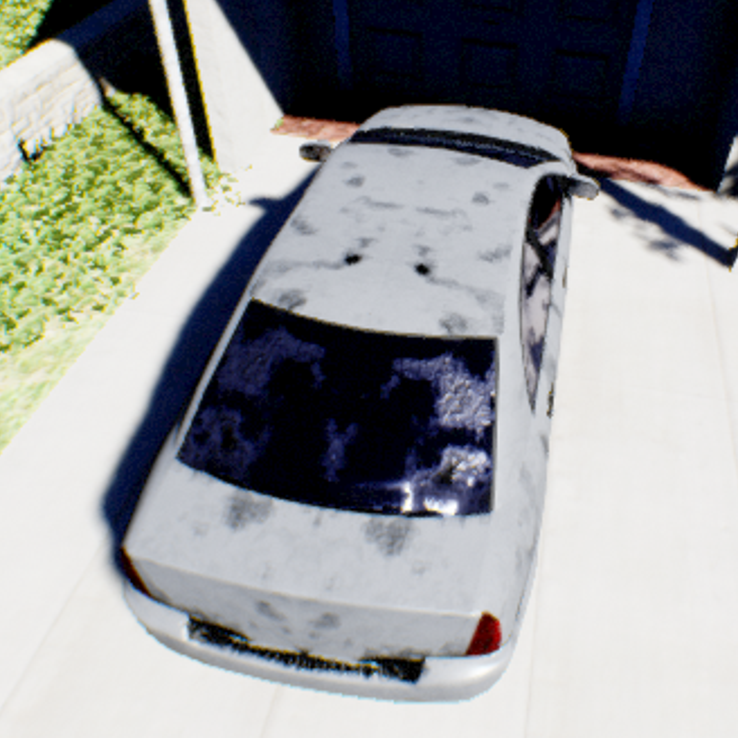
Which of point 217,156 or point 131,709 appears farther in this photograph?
point 217,156

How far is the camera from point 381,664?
11.5ft

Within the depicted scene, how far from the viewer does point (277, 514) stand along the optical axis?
3.38m

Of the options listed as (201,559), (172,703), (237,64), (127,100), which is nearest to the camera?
(201,559)

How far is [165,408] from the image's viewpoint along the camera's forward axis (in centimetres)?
534

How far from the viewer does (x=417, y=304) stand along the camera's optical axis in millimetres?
3599

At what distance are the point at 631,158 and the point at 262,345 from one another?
533 cm

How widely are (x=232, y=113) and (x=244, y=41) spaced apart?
70cm

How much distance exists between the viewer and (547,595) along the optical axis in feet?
14.0

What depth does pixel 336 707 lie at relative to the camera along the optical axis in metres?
4.01

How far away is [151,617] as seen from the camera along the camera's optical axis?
3.67 meters

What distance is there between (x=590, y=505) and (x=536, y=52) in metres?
5.23

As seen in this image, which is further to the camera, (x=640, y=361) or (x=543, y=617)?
(x=640, y=361)

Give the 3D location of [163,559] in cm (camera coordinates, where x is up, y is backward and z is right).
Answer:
(-73, -334, -80)

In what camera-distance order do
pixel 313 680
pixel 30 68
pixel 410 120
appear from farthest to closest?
pixel 30 68 > pixel 410 120 > pixel 313 680

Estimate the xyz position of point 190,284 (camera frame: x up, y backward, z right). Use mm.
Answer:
(739, -6171, -1407)

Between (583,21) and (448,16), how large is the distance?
150 centimetres

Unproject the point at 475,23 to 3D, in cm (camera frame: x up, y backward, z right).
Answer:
(383, -738, 117)

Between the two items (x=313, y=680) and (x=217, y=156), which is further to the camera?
(x=217, y=156)

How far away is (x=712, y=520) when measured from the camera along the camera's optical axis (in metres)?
4.45

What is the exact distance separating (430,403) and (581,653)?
171 centimetres

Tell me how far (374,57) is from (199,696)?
6571 mm

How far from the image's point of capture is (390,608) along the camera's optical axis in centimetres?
313
